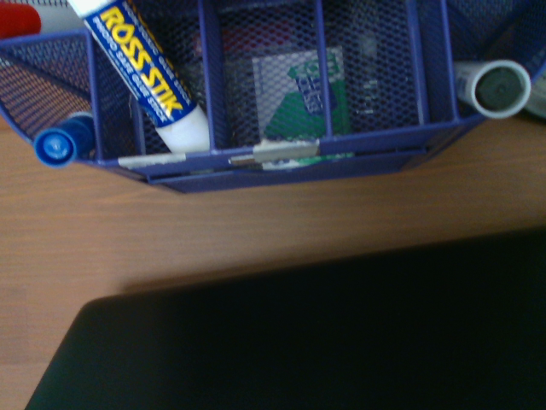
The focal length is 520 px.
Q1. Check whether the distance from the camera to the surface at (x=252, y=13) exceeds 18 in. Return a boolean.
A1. False

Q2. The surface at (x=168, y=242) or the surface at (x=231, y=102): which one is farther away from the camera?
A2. surface at (x=168, y=242)

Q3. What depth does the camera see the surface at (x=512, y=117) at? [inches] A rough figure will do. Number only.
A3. 11

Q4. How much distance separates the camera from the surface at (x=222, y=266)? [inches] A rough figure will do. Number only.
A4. 12

